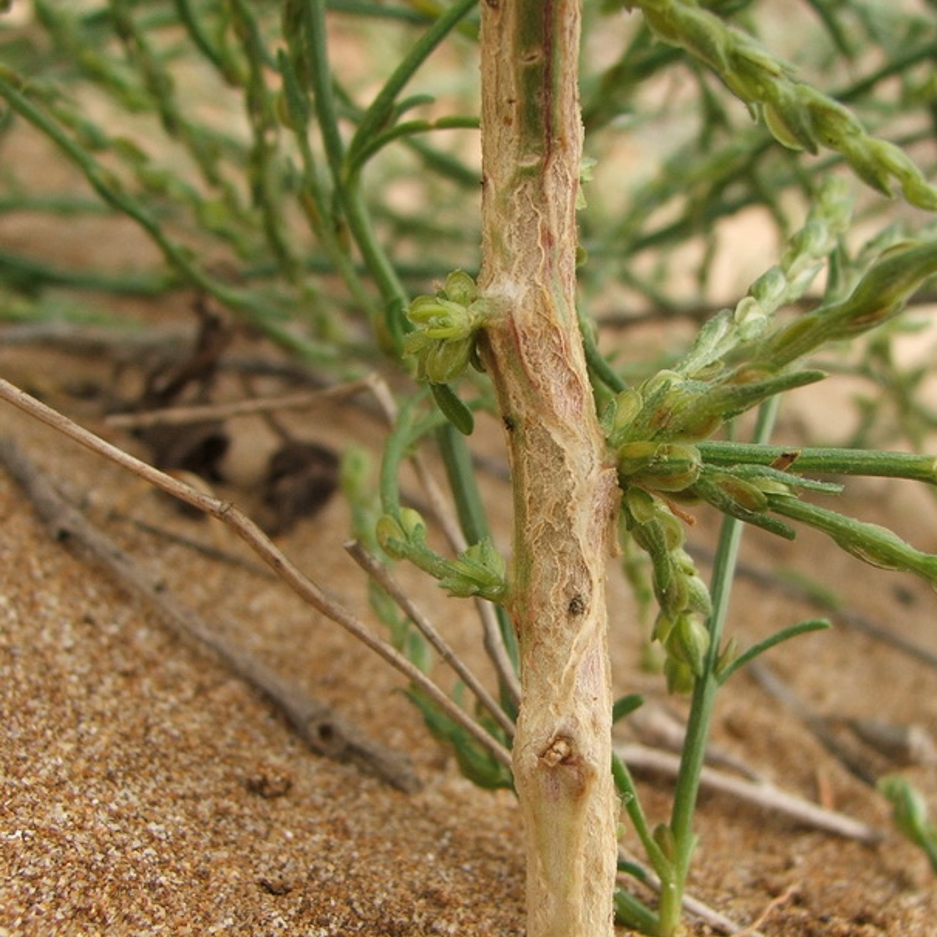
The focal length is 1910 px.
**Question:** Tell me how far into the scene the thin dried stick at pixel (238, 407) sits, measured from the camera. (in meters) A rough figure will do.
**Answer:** 0.24 m

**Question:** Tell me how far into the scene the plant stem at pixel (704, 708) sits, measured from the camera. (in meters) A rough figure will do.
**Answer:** 0.20 m

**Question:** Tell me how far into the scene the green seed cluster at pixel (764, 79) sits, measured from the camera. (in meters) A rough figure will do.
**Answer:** 0.17 m

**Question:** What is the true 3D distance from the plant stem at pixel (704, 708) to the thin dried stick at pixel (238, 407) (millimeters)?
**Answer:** 78 mm

